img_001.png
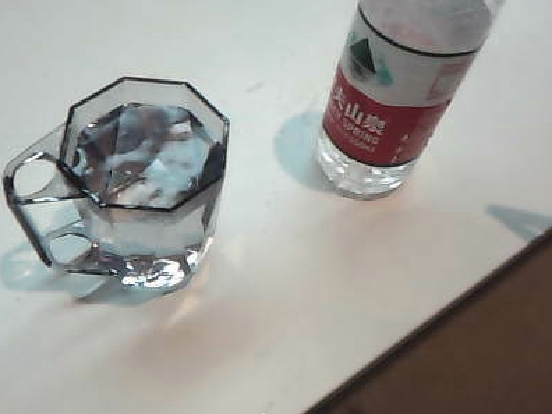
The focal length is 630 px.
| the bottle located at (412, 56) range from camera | 12.4 inches |
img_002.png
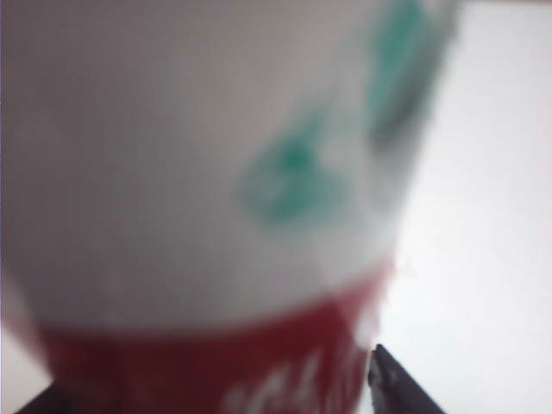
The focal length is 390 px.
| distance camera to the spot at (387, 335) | 5.2 inches |
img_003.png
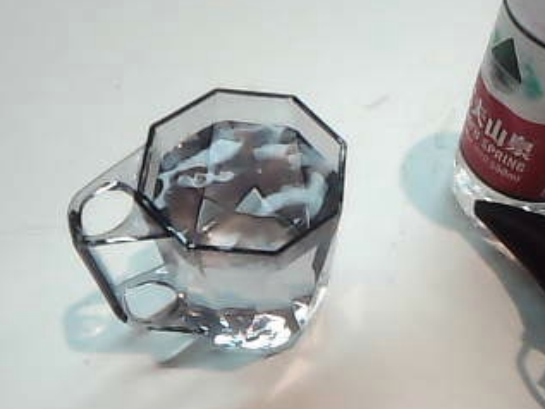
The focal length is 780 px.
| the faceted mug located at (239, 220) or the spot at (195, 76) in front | the faceted mug located at (239, 220) |
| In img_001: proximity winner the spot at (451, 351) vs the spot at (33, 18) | the spot at (33, 18) |
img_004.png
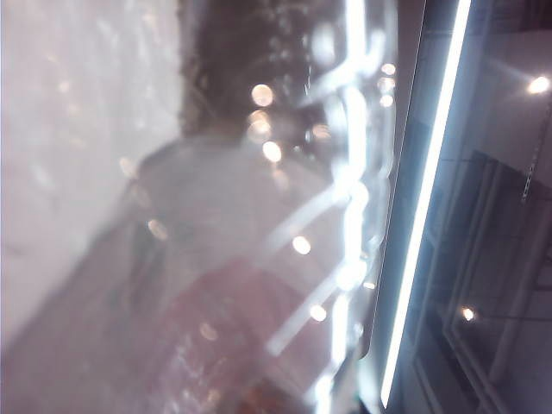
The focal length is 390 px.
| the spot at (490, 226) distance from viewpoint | 124.3 inches |
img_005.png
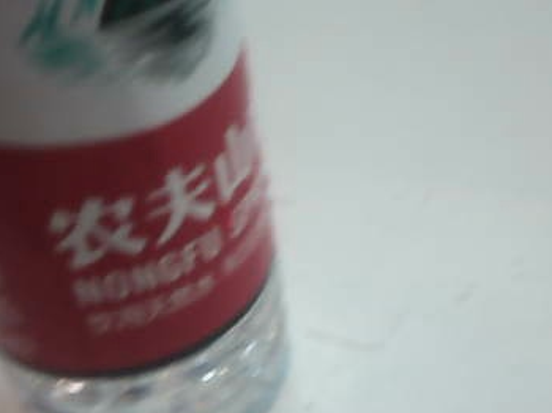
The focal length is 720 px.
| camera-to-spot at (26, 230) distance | 4.2 inches |
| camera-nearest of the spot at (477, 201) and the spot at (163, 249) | the spot at (163, 249) |
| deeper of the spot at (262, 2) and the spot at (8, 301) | the spot at (262, 2) |
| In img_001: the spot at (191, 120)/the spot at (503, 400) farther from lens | the spot at (503, 400) |
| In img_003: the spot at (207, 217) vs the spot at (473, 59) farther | the spot at (473, 59) |
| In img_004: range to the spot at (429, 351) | 143.6 inches |
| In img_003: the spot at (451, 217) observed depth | 16.2 inches |
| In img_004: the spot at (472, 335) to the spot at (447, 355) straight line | 14.1 inches |
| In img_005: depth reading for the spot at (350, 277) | 7.8 inches |
